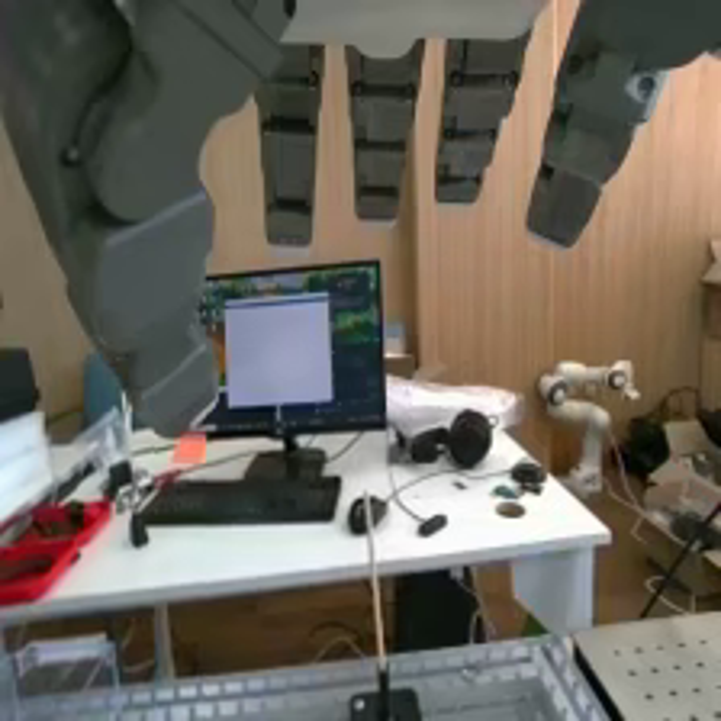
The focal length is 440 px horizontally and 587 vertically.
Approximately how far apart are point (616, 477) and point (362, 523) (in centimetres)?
264.0

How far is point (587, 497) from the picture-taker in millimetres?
2662

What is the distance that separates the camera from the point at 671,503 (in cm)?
198.1

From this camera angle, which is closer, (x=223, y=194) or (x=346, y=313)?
(x=346, y=313)

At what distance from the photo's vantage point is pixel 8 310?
2.72 m

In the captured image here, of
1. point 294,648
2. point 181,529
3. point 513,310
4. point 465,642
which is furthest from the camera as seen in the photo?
point 513,310

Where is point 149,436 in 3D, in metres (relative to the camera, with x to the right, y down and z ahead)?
(-0.722, 0.194, 1.471)

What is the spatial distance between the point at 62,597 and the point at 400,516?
0.62 m

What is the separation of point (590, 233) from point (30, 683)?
122.57 inches

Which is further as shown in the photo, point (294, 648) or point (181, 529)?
point (294, 648)

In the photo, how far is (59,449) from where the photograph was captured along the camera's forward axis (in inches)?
59.44

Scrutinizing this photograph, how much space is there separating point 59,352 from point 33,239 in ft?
1.77

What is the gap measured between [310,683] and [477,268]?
2.42 meters

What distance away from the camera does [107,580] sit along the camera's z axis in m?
0.79

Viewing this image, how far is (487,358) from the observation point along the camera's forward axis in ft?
8.96

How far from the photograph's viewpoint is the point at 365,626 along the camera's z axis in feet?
5.92

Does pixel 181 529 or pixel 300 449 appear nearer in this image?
pixel 181 529

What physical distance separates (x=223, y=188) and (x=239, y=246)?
28.3 centimetres

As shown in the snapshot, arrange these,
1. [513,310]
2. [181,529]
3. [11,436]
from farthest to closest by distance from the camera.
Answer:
[513,310] > [11,436] > [181,529]

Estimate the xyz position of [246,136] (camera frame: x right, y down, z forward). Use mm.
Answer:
(-736, -1038, 2721)

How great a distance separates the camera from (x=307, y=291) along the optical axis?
1.13 m

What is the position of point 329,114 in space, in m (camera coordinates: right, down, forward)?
(-0.220, -1.154, 2.749)

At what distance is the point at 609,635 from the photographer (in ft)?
1.67
